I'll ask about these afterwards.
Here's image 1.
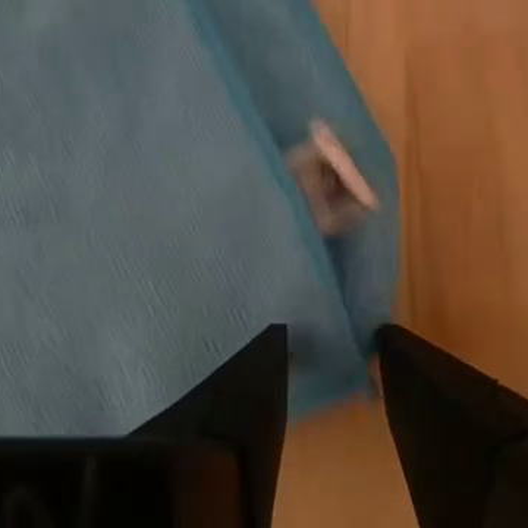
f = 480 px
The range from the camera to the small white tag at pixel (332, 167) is 11.3 cm.
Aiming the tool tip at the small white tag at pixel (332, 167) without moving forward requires 0.2 cm to the left and 3.9 cm up.
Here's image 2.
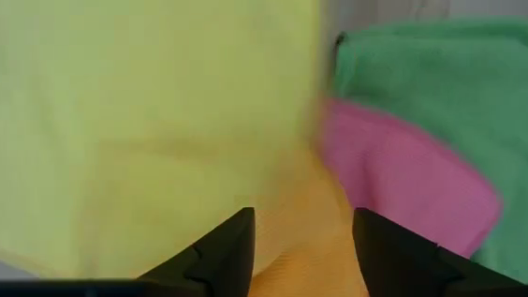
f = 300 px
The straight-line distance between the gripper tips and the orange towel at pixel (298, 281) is 6.0 cm.
